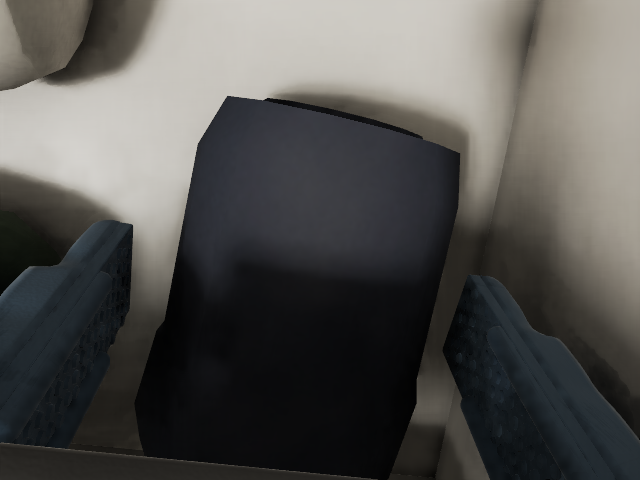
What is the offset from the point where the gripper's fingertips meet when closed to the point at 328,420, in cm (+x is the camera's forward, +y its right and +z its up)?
(-2.0, 0.8, -3.1)

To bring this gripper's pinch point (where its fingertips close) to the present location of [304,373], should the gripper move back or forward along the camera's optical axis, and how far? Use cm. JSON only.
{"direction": "back", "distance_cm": 2.3}

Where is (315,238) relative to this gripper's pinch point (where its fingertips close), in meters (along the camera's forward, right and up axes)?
(-0.028, 0.005, 0.015)

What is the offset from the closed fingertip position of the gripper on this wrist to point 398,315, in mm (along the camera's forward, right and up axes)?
(-20, 26, -4)

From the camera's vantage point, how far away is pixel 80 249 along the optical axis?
0.12m

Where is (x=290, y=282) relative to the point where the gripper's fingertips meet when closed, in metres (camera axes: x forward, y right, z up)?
(-0.027, -0.001, 0.005)

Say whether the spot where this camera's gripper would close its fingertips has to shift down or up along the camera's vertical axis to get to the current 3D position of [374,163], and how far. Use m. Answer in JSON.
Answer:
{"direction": "up", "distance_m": 0.033}

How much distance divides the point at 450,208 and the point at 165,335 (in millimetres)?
83

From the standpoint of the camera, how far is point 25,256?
0.15 metres

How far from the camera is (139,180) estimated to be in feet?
0.60

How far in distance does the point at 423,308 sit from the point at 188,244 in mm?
65

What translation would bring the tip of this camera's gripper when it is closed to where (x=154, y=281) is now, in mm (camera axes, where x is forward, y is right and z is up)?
(38, -54, 0)

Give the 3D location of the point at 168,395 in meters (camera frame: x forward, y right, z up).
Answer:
(0.134, -0.039, -0.040)

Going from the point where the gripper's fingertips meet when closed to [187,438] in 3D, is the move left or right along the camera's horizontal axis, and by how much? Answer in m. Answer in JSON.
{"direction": "left", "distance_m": 0.027}

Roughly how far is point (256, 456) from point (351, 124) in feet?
0.28

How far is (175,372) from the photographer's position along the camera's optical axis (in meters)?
0.13

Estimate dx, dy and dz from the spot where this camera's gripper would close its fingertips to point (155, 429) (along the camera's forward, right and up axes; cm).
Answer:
(-1.4, -3.8, -3.5)

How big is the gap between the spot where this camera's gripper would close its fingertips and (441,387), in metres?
0.09

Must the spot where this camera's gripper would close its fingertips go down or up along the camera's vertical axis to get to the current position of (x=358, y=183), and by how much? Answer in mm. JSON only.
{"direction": "up", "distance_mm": 28}

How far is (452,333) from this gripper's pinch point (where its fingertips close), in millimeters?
48
